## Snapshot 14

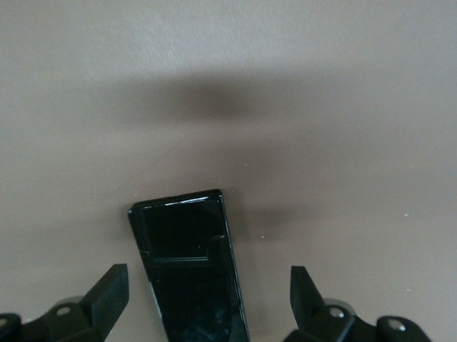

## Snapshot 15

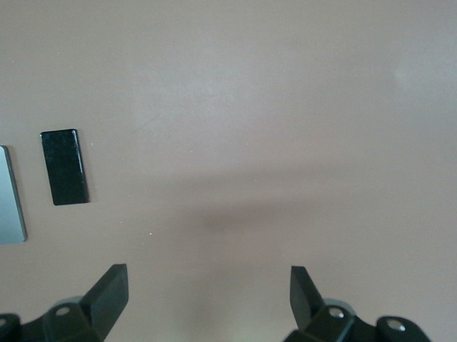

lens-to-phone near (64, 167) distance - 57 cm.
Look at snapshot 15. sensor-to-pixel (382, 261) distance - 64 cm.
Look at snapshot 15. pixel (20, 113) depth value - 56 cm.
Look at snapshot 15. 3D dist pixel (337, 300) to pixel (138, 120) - 61 cm.
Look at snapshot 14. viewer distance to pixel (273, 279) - 24 cm.
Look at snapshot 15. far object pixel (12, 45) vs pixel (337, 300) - Pixel (337, 300).
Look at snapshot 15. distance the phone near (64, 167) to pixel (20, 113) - 14 cm.
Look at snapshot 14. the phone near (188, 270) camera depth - 22 cm.
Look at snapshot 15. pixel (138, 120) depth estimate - 57 cm.
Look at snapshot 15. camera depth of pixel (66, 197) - 59 cm.
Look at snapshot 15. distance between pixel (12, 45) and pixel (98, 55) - 17 cm.
